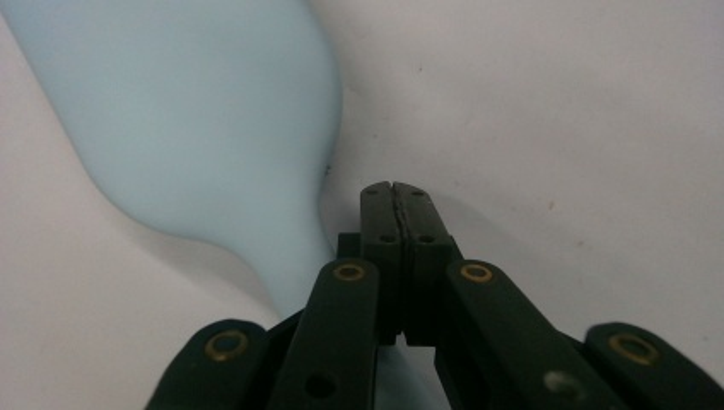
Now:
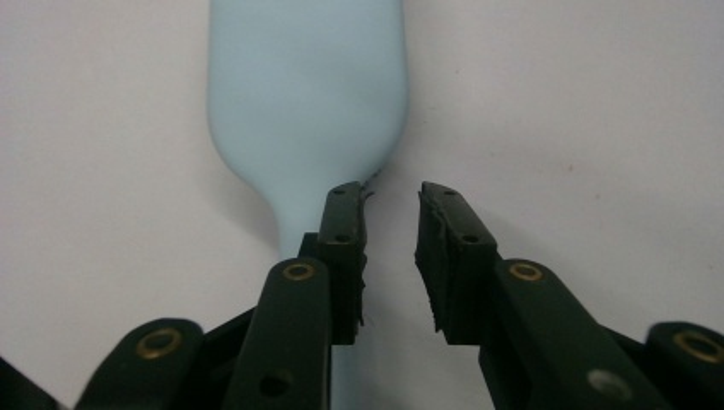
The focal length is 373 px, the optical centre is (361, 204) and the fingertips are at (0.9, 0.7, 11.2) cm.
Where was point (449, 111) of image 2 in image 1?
[407, 122]
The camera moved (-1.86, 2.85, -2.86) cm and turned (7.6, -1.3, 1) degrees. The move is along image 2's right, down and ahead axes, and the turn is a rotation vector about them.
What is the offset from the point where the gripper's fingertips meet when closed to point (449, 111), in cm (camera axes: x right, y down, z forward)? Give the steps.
In image 1: (407, 122)
Lens distortion: small
With the camera's turn undone = (407, 122) rotated by (-7.6, 1.3, -1) degrees = (414, 172)
Disparity in y = 172 - 111 = 61 px
Pixels from centre = 172 - 204 = -32 px
Depth = (focal length · move down - pixels from centre · move ahead) / disparity = (373 · 2.85 - (-32) · (-2.86)) / 61 = (1063.05 - 91.52) / 61 = 971.53 / 61 = 15.9 cm
Right of the camera = (x - centre x) · depth / focal length = (449 - 361) · 15.9 / 373 = 3.8 cm
Down from the camera = (y - centre y) · depth / focal length = (111 - 204) · 15.9 / 373 = -4.0 cm
From the fingertips = (right, down, depth) - fingertips = (3.8, -4.0, 15.9) - (0.9, 0.7, 11.2) = (2.9, -4.7, 4.7) cm
Between the fingers? no
